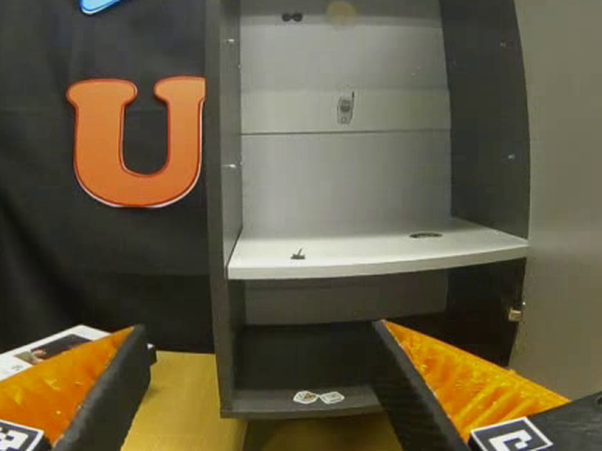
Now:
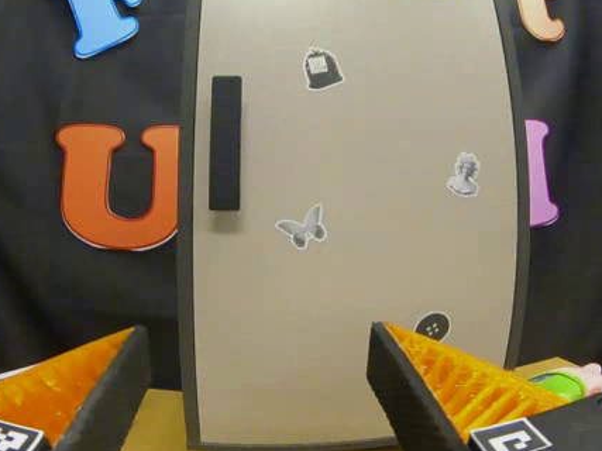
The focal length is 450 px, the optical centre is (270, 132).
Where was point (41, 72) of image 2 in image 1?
[48, 30]
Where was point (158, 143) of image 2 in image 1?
[171, 95]
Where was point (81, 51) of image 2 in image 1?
[87, 7]
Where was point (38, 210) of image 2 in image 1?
[52, 172]
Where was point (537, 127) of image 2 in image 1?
hidden
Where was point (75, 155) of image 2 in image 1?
[86, 113]
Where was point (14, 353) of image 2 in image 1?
[35, 323]
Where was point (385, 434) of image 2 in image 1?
hidden
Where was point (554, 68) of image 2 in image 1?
hidden
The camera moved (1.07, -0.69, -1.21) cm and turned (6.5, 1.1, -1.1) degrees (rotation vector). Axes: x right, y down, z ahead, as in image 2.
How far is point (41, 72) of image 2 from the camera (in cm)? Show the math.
Match in image 1: (48, 30)
Lens distortion: too large to triangulate
Depth by eye ≈ 94.3 cm
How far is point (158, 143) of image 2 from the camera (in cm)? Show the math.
Match in image 1: (171, 95)
Lens distortion: small
With the camera's turn undone = (171, 95) rotated by (-6.5, -1.1, 1.1) degrees = (162, 144)
Shift in x = 162 − 158 = 4 px, too small to triangulate
Depth by eye ≈ 90.4 cm
